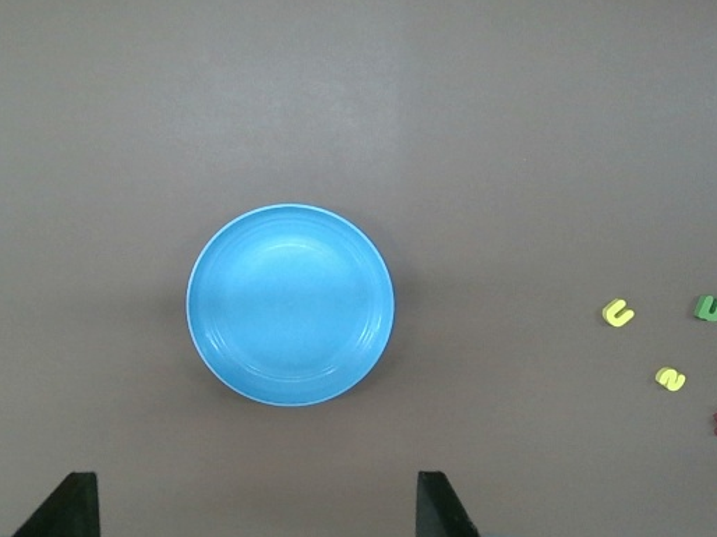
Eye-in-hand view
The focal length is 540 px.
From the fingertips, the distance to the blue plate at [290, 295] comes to 37 cm.
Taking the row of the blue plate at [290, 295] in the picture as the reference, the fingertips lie below it.
